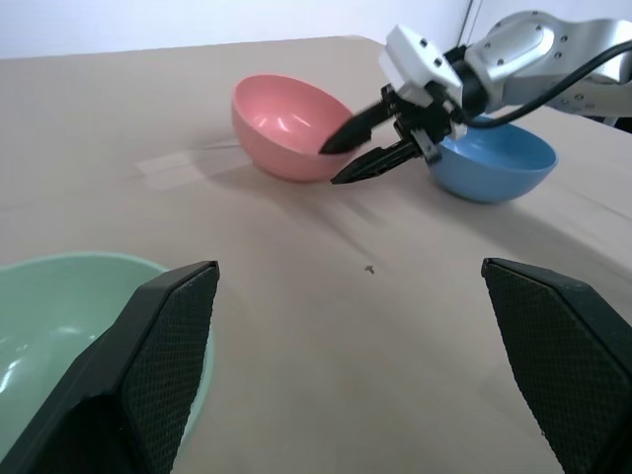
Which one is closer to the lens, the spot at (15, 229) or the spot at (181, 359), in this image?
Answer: The spot at (181, 359).
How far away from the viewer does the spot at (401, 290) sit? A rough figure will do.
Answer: Around 0.28 m.
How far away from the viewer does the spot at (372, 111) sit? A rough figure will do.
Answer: Around 0.33 m.
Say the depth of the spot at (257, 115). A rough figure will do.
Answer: Around 0.39 m.
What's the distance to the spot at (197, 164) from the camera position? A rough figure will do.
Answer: Around 0.38 m.
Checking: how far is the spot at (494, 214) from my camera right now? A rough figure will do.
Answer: Around 0.38 m.
